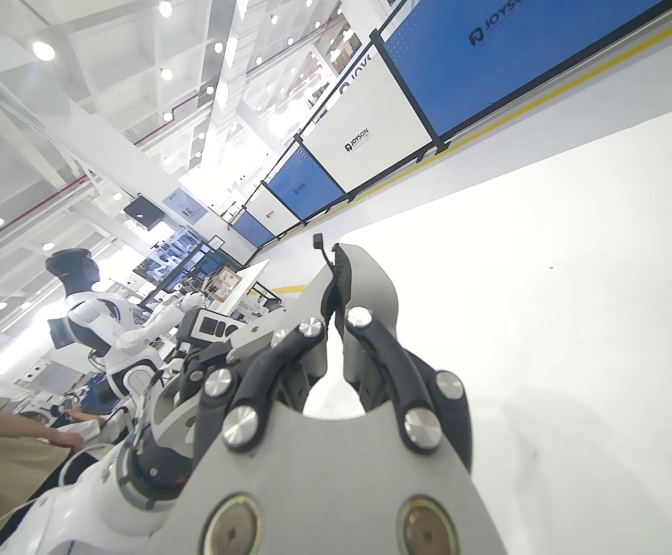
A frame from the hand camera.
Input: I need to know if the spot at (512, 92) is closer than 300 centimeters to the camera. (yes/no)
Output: Yes
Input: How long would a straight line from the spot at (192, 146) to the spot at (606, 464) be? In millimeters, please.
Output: 6616 millimeters
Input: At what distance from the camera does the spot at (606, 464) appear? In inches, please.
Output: 6.0 inches
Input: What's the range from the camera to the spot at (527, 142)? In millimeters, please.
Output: 1432 millimeters
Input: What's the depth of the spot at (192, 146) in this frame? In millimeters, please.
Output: 5110 millimeters
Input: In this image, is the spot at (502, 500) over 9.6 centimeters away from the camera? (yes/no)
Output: Yes
